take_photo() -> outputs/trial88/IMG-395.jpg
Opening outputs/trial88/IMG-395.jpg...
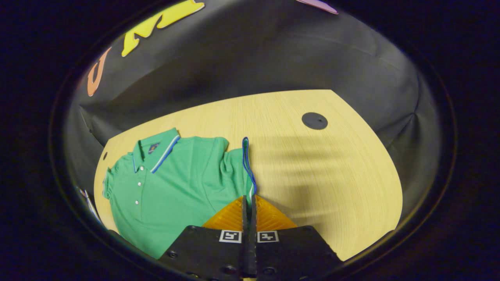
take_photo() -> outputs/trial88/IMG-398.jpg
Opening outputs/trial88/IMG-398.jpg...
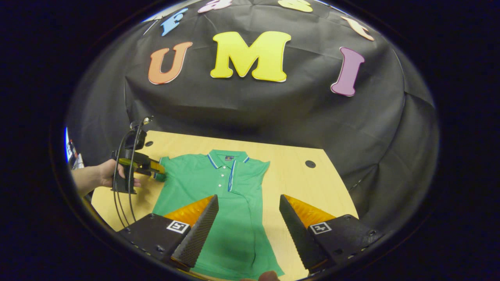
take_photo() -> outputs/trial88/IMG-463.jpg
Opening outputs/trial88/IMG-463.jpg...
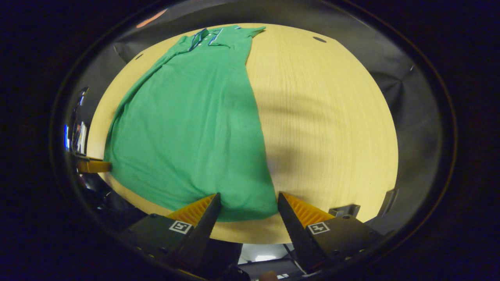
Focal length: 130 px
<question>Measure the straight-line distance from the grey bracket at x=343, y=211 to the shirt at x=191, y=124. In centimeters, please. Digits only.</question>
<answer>24.9</answer>
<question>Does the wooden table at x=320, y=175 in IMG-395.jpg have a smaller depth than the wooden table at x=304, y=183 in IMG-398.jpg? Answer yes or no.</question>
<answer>Yes</answer>
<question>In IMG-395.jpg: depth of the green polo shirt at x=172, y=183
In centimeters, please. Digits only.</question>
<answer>16.8</answer>
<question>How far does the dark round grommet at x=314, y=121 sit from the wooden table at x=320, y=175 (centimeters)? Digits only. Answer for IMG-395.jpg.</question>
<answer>13.0</answer>
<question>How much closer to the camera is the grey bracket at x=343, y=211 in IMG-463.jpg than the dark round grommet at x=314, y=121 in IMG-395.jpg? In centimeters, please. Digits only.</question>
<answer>11.6</answer>
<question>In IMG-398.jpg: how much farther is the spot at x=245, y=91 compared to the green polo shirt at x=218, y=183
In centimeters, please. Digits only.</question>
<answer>12.4</answer>
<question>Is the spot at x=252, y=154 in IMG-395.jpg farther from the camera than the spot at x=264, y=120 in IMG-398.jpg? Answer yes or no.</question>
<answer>No</answer>
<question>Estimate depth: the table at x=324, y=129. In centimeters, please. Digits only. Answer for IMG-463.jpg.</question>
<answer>15.0</answer>
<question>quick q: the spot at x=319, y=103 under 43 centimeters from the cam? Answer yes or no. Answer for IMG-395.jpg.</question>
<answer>Yes</answer>
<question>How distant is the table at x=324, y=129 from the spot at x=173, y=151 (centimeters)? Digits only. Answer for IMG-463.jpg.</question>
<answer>20.7</answer>
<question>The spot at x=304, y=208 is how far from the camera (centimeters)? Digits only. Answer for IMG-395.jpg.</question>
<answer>12.9</answer>
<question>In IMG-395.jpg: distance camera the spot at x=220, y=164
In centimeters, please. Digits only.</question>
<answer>19.4</answer>
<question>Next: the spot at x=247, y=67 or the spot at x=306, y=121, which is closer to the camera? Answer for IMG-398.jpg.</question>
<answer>spot at x=247, y=67</answer>
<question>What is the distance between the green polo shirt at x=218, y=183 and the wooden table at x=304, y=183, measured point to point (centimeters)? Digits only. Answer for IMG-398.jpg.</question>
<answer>32.2</answer>
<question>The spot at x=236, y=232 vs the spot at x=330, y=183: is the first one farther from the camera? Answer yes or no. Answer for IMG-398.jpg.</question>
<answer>No</answer>
